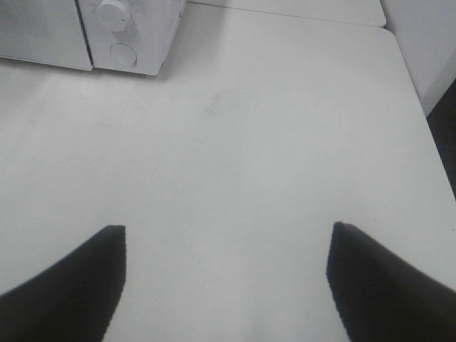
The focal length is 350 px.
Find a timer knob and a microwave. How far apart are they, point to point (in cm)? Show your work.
Timer knob: at (115, 13), depth ≈ 42.5 cm
Microwave: at (115, 35), depth ≈ 46.7 cm
Offset across the image ≈ 1.7 cm
Depth offset = 46.7 - 42.5 = 4.2 cm
Straight-line distance = √(offset across the image² + depth offset²) = √(1.7² + 4.2²) = 4.5 cm
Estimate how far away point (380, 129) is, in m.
0.51
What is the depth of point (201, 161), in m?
0.44
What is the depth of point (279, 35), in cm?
63.5
